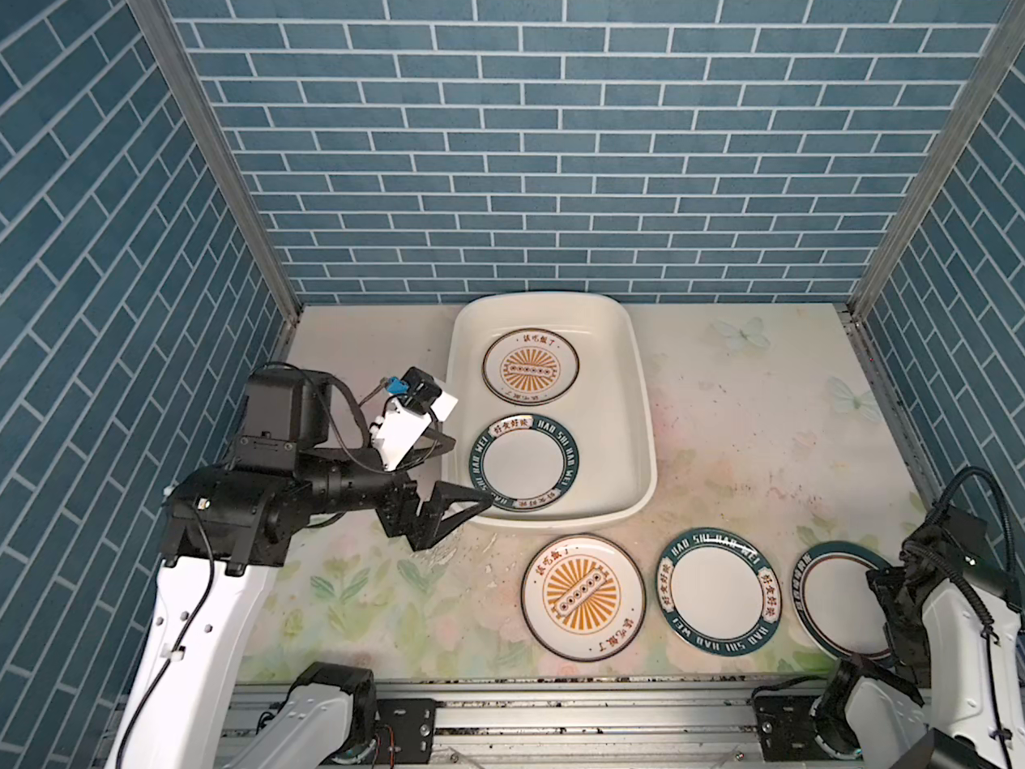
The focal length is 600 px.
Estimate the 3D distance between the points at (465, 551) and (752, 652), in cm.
42.8
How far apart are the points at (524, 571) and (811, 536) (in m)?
0.45
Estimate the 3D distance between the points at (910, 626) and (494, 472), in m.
0.60
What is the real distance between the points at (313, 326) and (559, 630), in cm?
78.2
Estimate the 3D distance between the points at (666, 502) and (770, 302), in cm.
55.2
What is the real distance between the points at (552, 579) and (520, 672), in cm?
12.8
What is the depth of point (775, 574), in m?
0.87
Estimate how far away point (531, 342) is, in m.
1.16
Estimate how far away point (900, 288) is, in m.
1.15
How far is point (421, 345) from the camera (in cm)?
118.6
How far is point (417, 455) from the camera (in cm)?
64.7
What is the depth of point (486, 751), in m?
0.74
